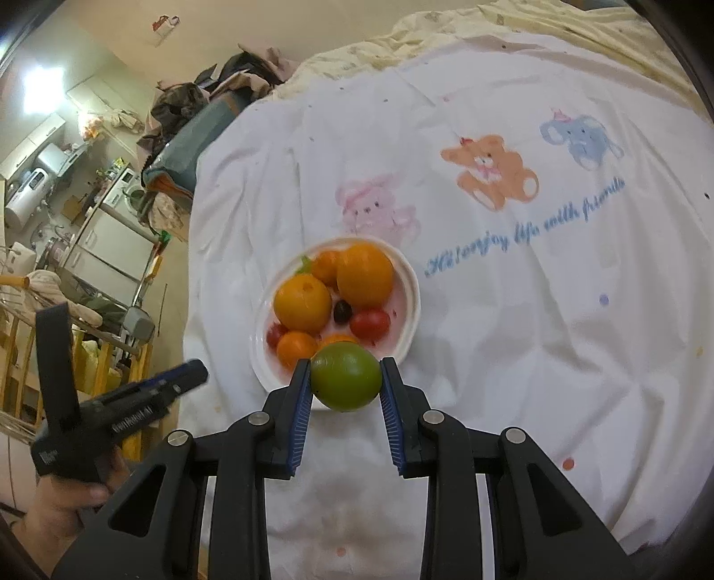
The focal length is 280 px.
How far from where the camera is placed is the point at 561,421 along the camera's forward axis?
0.472ft

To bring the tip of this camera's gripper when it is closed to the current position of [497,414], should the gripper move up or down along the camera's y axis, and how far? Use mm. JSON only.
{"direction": "down", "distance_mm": 53}

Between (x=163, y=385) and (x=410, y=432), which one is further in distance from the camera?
(x=163, y=385)

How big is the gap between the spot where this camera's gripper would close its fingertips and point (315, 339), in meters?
0.15

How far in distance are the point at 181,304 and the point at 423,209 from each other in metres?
1.61

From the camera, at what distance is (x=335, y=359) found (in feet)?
0.36

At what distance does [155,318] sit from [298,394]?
204.5cm

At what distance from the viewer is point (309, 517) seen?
194 mm

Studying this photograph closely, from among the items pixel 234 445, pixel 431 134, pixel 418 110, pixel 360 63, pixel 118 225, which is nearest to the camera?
pixel 234 445

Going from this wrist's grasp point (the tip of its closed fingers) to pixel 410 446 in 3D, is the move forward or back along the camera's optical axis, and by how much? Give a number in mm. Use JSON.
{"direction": "back", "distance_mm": 59}

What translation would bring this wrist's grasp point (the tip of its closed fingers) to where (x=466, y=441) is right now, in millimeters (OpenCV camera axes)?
(33, 5, -64)

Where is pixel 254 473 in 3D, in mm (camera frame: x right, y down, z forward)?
(-24, 45, 57)

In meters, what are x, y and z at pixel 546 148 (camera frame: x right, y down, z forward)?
(0.251, -0.186, 0.239)

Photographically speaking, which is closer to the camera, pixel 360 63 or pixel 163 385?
pixel 163 385

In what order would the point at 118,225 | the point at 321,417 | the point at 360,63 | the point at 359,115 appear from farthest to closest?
the point at 118,225 → the point at 360,63 → the point at 359,115 → the point at 321,417

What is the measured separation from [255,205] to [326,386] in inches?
16.77

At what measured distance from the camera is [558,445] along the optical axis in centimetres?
13.5

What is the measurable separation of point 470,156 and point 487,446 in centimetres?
34.0

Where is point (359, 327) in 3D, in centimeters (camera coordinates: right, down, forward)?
(1.2, 2.9, 25.8)

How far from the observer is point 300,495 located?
0.21 m

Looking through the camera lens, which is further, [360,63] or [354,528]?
[360,63]

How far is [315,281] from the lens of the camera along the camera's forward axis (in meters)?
0.29

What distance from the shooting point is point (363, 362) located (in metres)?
0.11

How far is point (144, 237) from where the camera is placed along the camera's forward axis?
2.11 m

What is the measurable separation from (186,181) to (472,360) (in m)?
0.59

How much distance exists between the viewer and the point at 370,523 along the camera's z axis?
0.17 m

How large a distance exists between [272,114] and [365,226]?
53.2 centimetres
